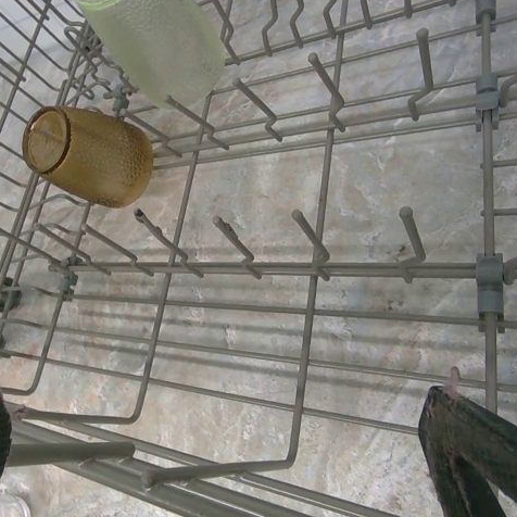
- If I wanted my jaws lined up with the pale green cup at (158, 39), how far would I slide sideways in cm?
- 4 cm left
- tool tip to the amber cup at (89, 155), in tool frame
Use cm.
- 9 cm left, then 1 cm up, then 23 cm forward
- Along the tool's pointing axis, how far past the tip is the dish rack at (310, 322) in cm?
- Around 13 cm
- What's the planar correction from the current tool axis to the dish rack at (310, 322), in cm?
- 6 cm right, then 7 cm down
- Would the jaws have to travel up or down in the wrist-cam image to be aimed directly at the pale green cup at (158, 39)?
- Up
